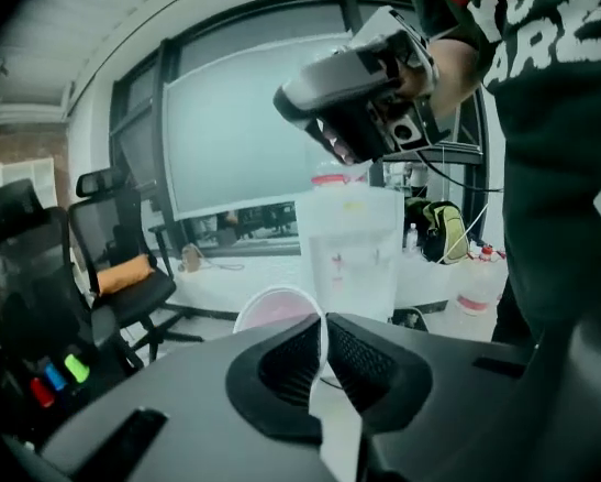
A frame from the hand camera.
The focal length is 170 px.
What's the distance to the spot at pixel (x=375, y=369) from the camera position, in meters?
0.063

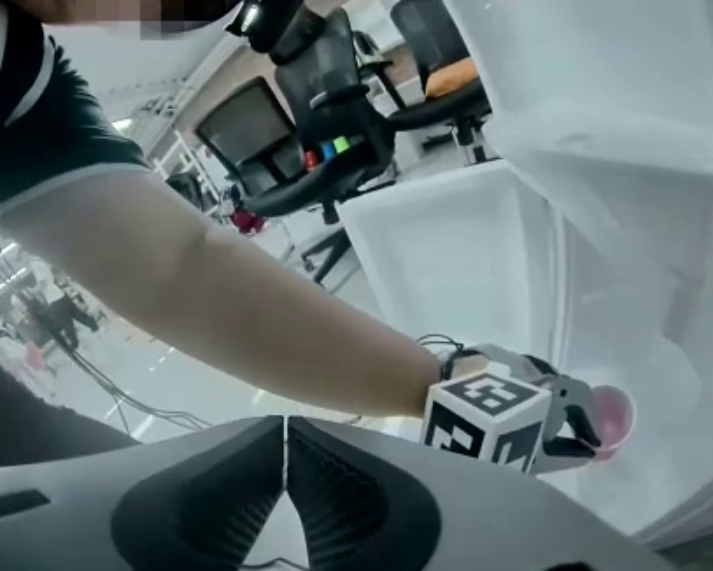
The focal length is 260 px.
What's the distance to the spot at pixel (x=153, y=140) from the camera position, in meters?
3.552

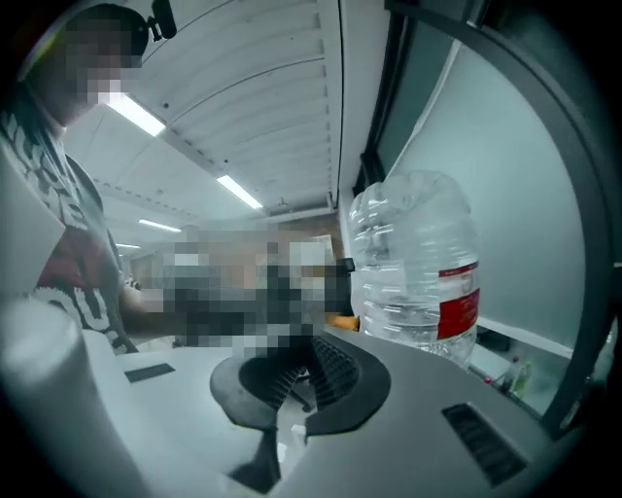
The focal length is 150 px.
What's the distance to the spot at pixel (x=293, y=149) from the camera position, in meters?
1.800

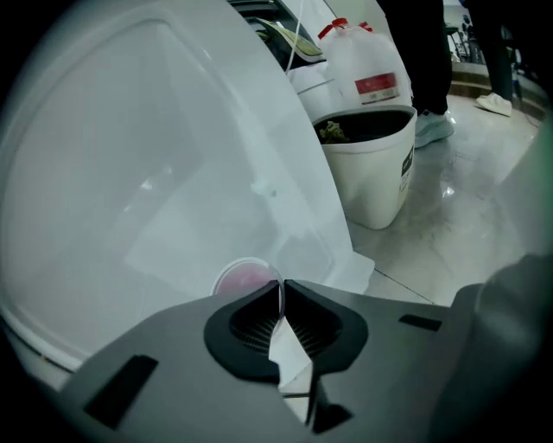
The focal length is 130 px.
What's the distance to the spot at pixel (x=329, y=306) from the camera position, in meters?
0.062

